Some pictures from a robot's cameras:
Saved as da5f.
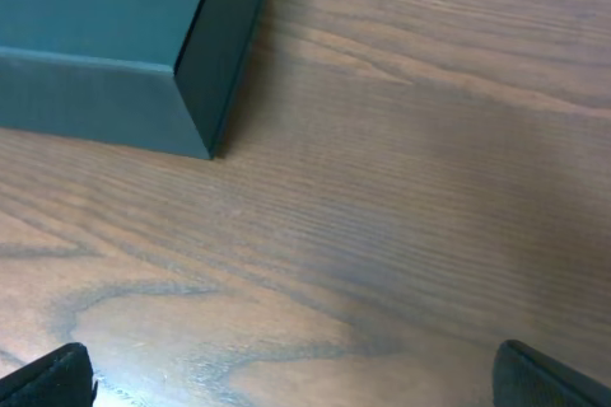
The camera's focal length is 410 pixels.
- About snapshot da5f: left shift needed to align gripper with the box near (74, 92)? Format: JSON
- {"value": true}
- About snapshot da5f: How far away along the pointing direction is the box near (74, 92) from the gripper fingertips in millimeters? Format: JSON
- {"value_mm": 161}
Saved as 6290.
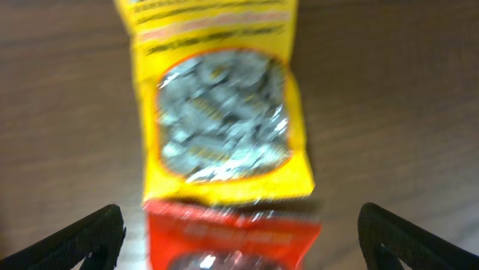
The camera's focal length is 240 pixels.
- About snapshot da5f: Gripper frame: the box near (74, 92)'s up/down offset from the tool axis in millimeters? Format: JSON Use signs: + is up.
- {"up_mm": 43}
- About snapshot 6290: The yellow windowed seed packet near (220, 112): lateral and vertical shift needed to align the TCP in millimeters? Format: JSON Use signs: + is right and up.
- {"right_mm": -10, "up_mm": 24}
